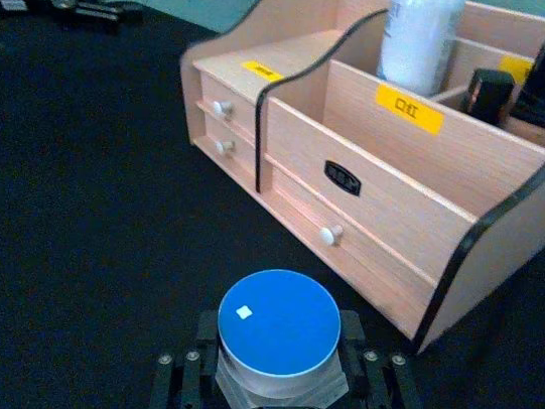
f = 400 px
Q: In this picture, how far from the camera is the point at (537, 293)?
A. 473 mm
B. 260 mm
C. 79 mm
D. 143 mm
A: B
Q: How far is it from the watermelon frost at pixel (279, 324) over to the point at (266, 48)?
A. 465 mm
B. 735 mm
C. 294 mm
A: C
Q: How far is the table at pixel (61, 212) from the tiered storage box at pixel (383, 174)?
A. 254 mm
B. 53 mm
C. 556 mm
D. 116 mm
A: A
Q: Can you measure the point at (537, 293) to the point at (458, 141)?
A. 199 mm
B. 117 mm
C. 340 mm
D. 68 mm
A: B
